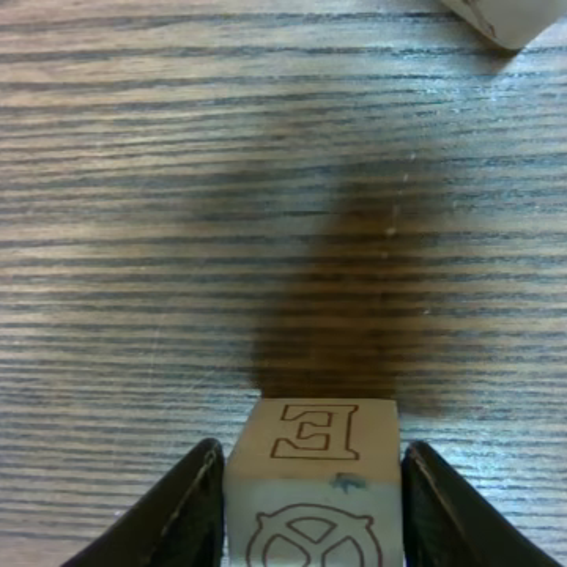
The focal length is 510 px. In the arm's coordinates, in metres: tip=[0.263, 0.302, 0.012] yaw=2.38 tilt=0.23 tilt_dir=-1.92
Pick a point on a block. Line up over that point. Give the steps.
Block: pixel (312, 487)
Spot straight below the gripper: (309, 468)
Error right in the picture ≈ 0.002 m
Error up in the picture ≈ 0.004 m
Picture right, in the arm's axes = (cos(yaw), sin(yaw)) = (cos(2.38), sin(2.38)) = (-0.724, 0.690)
Picture up, in the arm's axes = (-sin(yaw), cos(yaw)) = (-0.690, -0.724)
Move = error right × picture right + error up × picture up = 0.002 × (-0.724, 0.690) + 0.004 × (-0.690, -0.724) = (-0.004, -0.002) m
Goal = tip + move = (0.263, 0.302) + (-0.004, -0.002) = (0.259, 0.300) m
Length of the move = √((-0.004)² + (-0.002)²) = 0.004 m
Lined up to begin with (within 0.02 m)? 0.004 < 0.02, so yes
